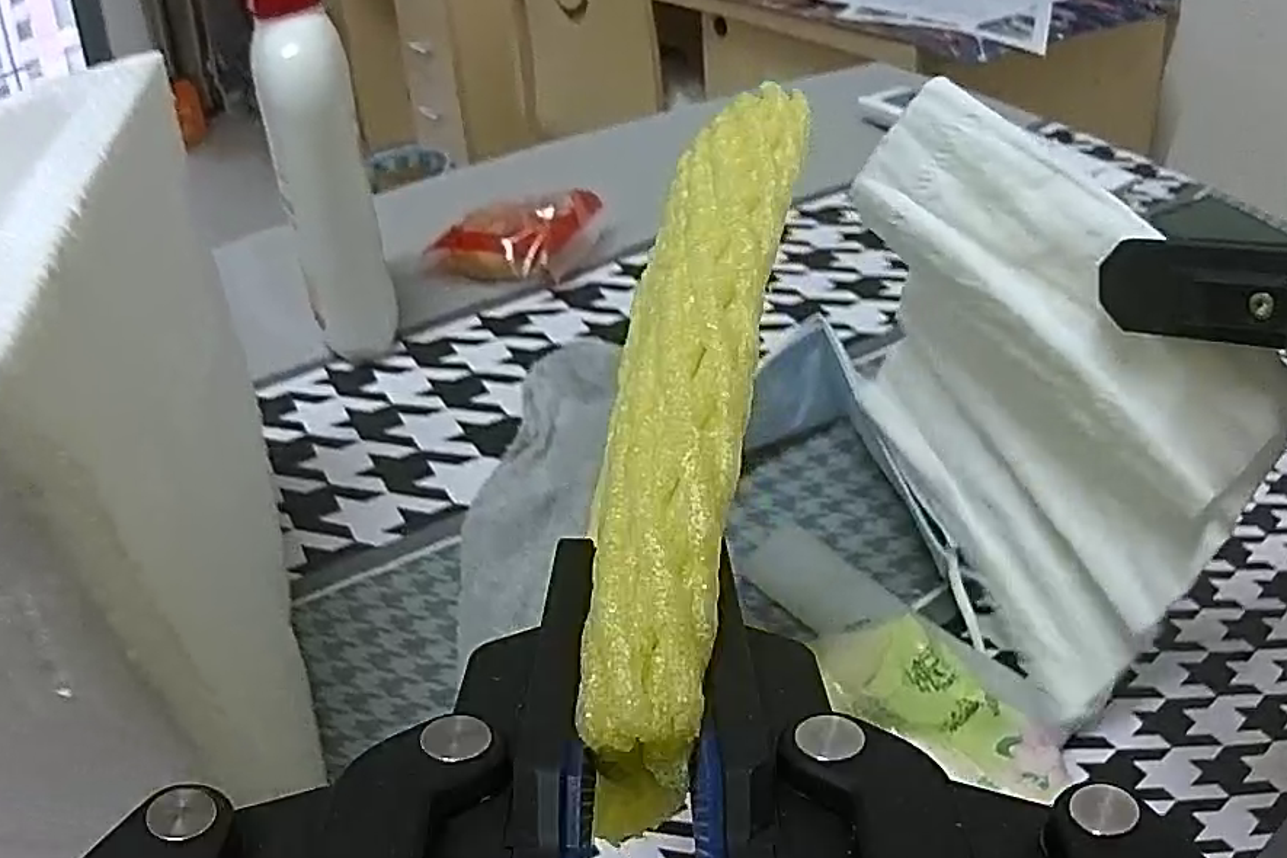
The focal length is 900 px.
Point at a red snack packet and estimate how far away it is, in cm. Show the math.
Position in the image: (519, 229)
Edges: (430, 257), (589, 229)
Span in the image = sqrt((589 - 430)**2 + (257 - 229)**2) = 161 px
Real span ~ 8.2 cm
Distance = focal length * real span / span in the image = 900 * 8.2 / 161 = 45.8 cm
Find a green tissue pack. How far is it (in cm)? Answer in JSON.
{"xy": [921, 701], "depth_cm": 18.8}
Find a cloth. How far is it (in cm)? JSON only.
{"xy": [1039, 370], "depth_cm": 18.8}
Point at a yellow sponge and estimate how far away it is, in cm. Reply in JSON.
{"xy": [684, 397], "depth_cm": 10.7}
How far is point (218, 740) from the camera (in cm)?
13.8
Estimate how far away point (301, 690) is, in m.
0.22
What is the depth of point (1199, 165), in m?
1.11
